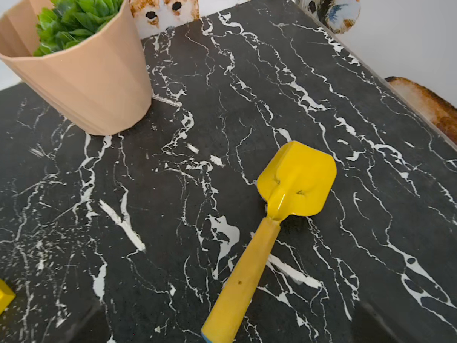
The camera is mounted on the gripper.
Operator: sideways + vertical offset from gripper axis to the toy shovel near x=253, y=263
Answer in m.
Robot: right by 0.017 m, down by 0.071 m
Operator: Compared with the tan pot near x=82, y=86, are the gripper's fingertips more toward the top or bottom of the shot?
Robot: bottom
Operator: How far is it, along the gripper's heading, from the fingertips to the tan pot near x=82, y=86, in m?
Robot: 0.193 m
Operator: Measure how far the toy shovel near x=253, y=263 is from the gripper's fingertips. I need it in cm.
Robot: 11.6 cm
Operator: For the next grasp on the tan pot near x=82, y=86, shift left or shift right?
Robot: left
